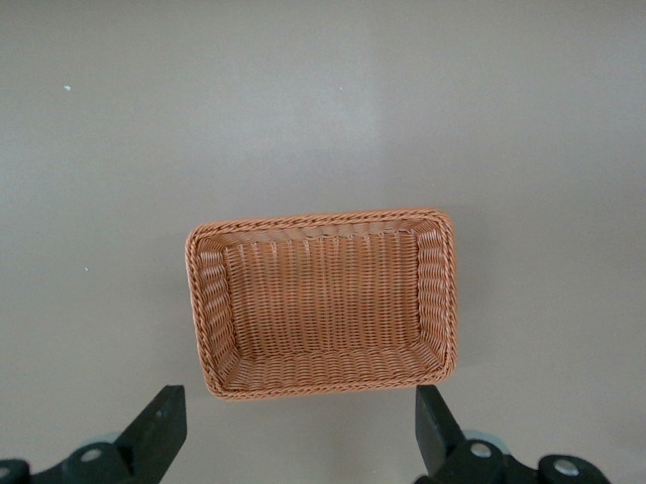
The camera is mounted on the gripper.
<question>Is the brown basket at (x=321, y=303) less than 20 in from where the fingers end? Answer yes or no.</question>
<answer>yes</answer>
